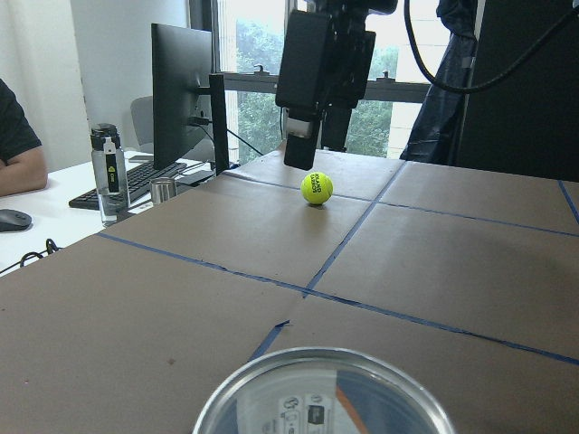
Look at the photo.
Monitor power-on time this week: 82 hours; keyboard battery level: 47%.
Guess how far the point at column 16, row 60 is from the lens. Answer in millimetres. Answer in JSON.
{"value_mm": 2125}
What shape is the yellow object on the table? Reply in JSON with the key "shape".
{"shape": "sphere"}
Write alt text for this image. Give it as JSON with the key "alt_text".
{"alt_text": "A black gripper above a brown table with blue tape lines and a yellow ball, with a computer desk and windows behind."}
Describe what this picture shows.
A black robot gripper hangs over a brown tabletop marked with blue tape lines and holding a yellow ball, with a desk, a monitor and part of a person by a window in the background.
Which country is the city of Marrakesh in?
Morocco
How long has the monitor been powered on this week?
The monitor has been powered on for 82 hours this week.
